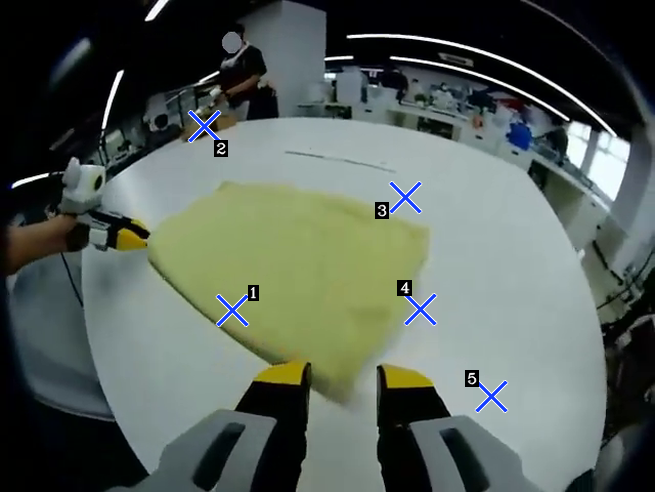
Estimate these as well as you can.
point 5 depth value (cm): 11.7
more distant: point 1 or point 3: point 3
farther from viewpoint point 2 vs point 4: point 2
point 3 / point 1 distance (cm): 28.6
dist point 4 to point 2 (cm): 143.6
